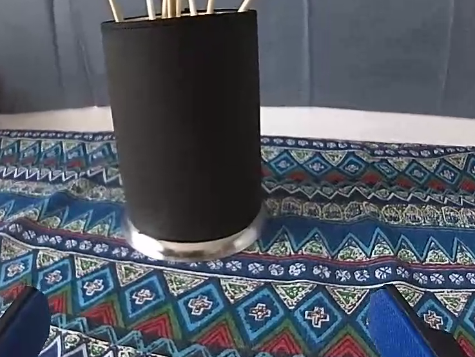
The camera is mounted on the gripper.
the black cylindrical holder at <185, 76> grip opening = 9.9 centimetres.
